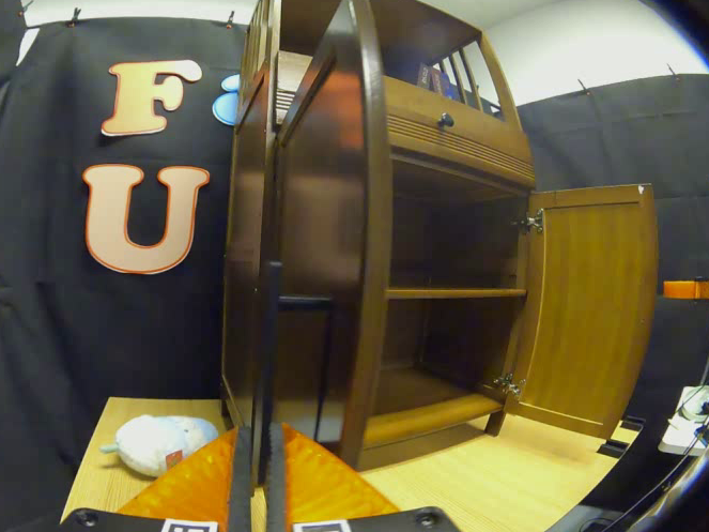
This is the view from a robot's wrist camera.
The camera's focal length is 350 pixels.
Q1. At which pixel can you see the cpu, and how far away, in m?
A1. Cpu not found

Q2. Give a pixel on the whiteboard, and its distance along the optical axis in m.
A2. Not in frame

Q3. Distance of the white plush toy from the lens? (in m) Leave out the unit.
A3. 0.396

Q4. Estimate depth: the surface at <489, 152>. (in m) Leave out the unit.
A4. 0.591

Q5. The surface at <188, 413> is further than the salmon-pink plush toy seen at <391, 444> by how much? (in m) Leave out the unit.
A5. Salmon-pink plush toy not visible

